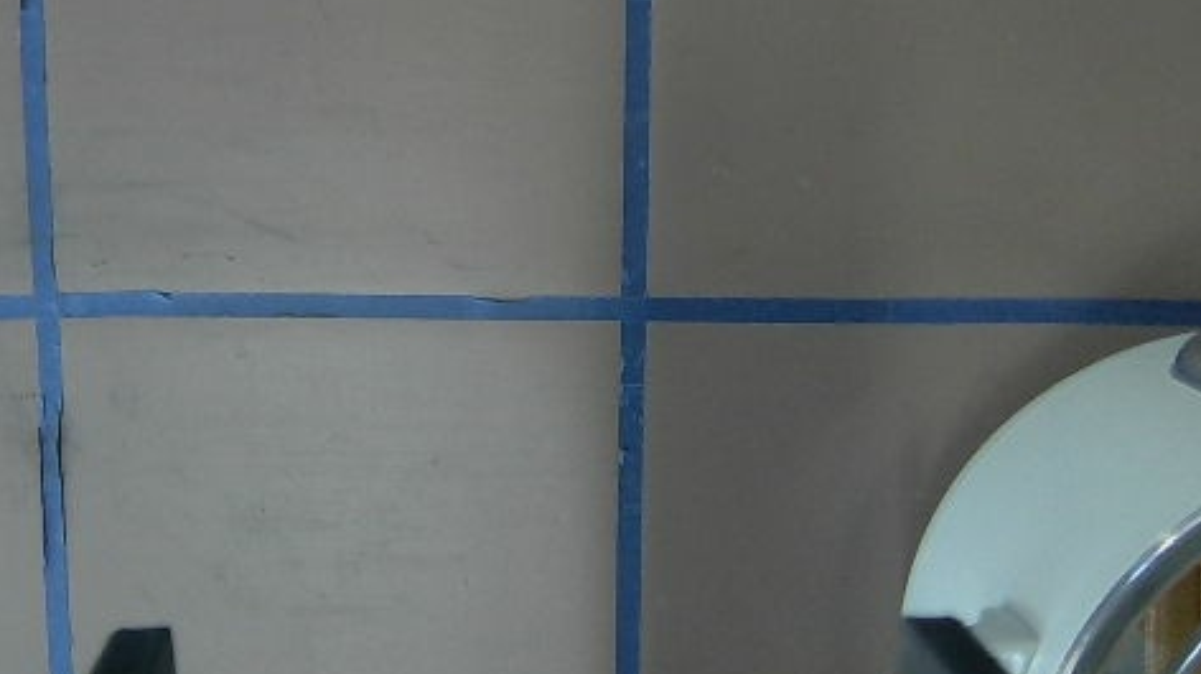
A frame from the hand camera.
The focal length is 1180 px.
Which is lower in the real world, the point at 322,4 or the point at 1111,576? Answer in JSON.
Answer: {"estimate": "point at 322,4"}
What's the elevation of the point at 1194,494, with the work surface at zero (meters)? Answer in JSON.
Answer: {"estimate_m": 0.126}
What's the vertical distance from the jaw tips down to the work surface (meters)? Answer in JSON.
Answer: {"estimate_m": 0.307}
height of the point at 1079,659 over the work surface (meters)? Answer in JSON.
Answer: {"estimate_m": 0.136}
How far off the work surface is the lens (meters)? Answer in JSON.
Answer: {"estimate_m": 0.461}
